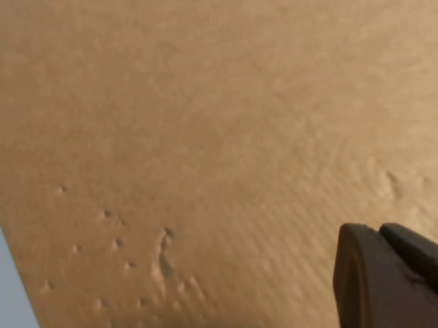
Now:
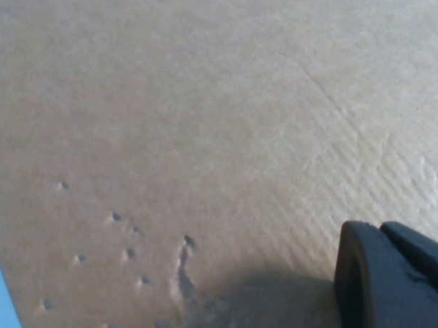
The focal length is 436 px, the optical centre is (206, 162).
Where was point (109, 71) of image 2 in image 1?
[100, 95]
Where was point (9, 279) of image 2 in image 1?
[20, 266]
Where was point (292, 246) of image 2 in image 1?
[256, 234]
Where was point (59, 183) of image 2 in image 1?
[59, 187]
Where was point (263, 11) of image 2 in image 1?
[233, 39]
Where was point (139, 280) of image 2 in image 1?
[126, 264]
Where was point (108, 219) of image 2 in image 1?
[101, 215]
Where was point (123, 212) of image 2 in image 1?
[113, 209]
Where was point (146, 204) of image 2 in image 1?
[132, 203]
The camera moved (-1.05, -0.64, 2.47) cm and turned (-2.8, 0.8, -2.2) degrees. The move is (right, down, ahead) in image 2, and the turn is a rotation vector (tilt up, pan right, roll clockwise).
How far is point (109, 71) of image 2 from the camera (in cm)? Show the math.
Same point in image 1: (100, 95)
Lens distortion: small
Corrected for the turn = (100, 95) rotated by (2.8, -0.8, 2.2) degrees = (96, 69)
Parallax in x = 96 - 109 = -13 px
Pixels from centre = 96 - 206 = -110 px
Depth = (focal length × move right - pixels from centre × move ahead) / parallax = (436 × (-1.05) - (-110) × 2.47) / (-13) = (-457.8 - (-271.7)) / (-13) = -186.1 / (-13) = 14.3 cm
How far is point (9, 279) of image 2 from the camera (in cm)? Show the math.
Same point in image 1: (20, 266)
Lens distortion: small
Corrected for the turn = (20, 266) rotated by (2.8, -0.8, 2.2) degrees = (11, 237)
Parallax in y = 237 - 279 = -42 px
Pixels from centre = 237 - 162 = 75 px
Depth = (focal length × move down - pixels from centre × move ahead) / parallax = (436 × (-0.64) - 75 × 2.47) / (-42) = (-279.04 - 185.25) / (-42) = -464.29 / (-42) = 11.1 cm
